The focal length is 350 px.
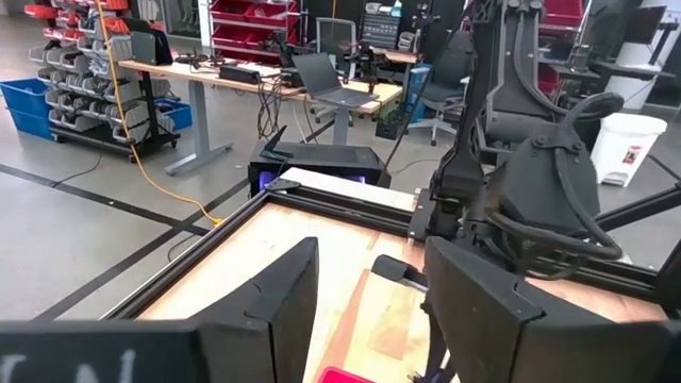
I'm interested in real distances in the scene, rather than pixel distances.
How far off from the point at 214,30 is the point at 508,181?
5.821 m

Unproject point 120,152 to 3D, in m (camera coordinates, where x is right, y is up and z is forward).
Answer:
(-1.837, 0.346, 2.822)

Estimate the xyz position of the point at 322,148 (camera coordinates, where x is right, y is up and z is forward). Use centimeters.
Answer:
(-9.0, 20.6, 153.8)

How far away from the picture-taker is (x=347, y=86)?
2.217 meters

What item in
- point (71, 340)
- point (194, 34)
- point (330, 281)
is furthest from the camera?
point (194, 34)

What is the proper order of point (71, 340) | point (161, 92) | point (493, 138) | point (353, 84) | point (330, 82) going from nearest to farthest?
1. point (71, 340)
2. point (493, 138)
3. point (330, 82)
4. point (353, 84)
5. point (161, 92)

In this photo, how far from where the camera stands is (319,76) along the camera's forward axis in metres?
1.984

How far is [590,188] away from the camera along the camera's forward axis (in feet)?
0.764

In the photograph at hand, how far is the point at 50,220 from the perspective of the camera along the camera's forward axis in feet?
6.663

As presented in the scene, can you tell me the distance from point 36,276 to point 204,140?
156.2 centimetres

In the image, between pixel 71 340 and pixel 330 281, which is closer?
pixel 71 340

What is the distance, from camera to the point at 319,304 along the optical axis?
499 millimetres

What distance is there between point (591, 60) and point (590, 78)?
11.61 inches

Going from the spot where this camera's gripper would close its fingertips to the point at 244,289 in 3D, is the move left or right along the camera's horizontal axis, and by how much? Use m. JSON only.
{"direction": "left", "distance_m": 0.030}

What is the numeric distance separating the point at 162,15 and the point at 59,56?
85.4 cm

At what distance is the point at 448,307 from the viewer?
8.8 centimetres

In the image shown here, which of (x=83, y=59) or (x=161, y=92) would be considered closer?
(x=83, y=59)

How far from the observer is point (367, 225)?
68.7 centimetres

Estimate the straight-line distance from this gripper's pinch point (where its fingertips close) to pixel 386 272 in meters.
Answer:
0.228

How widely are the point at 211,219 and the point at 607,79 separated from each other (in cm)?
375.2

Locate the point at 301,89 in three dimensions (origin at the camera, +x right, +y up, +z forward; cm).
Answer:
(-24.1, 60.7, 199.8)

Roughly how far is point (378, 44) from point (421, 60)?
28.32 inches

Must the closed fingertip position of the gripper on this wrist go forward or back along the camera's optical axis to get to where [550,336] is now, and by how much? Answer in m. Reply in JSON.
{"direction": "back", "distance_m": 0.057}

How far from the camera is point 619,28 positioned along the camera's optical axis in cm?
327.0

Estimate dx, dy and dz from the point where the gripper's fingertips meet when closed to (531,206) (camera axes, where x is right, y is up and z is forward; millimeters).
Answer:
(118, 11, 124)

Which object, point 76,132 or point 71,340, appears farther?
point 76,132

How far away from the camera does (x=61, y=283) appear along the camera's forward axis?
5.303 feet
